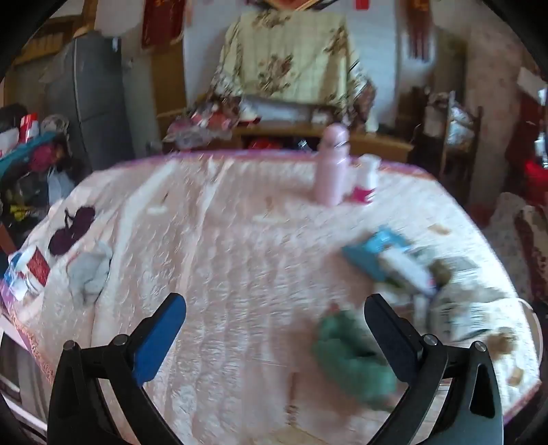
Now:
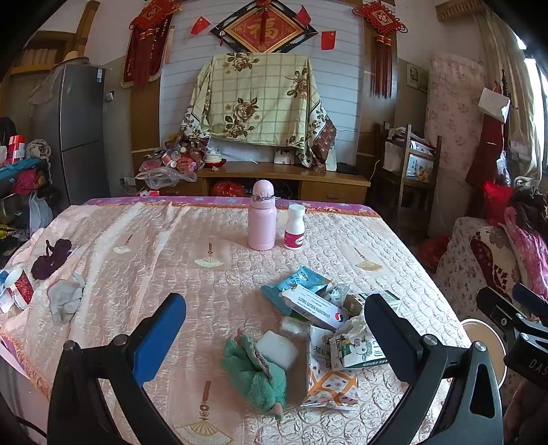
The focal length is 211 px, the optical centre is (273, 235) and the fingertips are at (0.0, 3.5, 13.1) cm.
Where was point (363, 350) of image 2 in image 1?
[469, 321]
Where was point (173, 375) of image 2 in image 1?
[244, 369]
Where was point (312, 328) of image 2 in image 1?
[414, 297]
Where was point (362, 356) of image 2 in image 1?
[468, 327]
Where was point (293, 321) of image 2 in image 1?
[387, 289]
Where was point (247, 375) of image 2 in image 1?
[354, 363]
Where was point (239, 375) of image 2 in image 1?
[343, 364]
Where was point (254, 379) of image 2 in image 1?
[365, 366]
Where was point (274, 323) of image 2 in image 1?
[366, 292]
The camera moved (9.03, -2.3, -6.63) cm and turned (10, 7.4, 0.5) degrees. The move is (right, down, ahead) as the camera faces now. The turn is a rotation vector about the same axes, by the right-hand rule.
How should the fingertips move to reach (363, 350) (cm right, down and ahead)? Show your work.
In image 1: (469, 321)
Lens distortion: too large to triangulate
Depth by eye ~ 22.4 cm
Right of the camera ~ 11.6 cm
Down from the camera ~ 14.9 cm
Offset = (right, down, depth) - fingertips = (11.6, 14.9, 22.4) - (0.0, 3.5, 13.1) = (11.6, 11.4, 9.3) cm
Between the fingers? no
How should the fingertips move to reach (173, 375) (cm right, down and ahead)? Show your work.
In image 1: (244, 369)
Lens distortion: too large to triangulate
Depth by eye ~ 22.5 cm
Right of the camera ~ -14.2 cm
Down from the camera ~ 19.9 cm
Offset = (right, down, depth) - fingertips = (-14.2, 19.9, 22.5) - (0.0, 3.5, 13.1) = (-14.2, 16.4, 9.4) cm
Between the fingers? no
